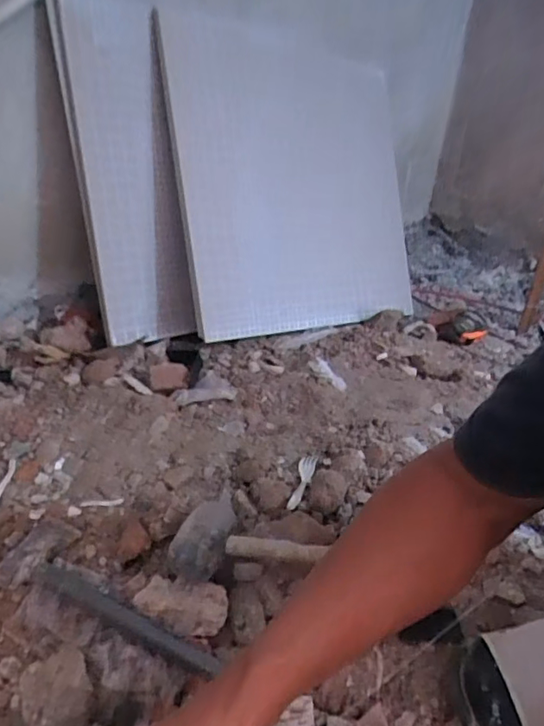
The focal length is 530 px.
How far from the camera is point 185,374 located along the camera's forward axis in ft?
3.073

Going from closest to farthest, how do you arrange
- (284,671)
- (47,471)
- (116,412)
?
(284,671), (47,471), (116,412)

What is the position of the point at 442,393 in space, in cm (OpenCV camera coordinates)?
(30.4, 5.5, 94.0)

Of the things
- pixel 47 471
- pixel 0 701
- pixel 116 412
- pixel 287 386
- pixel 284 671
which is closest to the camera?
pixel 284 671

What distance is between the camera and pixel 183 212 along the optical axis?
1064mm

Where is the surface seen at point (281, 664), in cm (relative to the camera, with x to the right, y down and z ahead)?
(0.5, 17.9, 31.4)

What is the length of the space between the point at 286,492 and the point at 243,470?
7.4 centimetres

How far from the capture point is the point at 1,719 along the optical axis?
0.483 meters

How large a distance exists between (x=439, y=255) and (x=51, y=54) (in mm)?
1102

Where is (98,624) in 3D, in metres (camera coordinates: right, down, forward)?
(-0.180, 0.270, 0.544)

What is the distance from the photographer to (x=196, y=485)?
724 millimetres

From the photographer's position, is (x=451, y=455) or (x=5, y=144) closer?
(x=451, y=455)

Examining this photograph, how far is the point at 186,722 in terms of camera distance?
12.06 inches

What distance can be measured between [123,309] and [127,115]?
0.359 m

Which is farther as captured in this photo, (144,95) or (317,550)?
(144,95)

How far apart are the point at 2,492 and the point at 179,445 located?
9.67 inches

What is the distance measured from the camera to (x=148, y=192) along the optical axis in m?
1.011

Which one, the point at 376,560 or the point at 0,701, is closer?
the point at 376,560

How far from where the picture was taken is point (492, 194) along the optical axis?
56.63 inches

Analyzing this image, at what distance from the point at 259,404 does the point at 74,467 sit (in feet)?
1.035

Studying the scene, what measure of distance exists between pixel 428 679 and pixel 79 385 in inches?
25.94

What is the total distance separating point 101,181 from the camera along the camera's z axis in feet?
3.097

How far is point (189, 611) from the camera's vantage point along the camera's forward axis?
560 mm
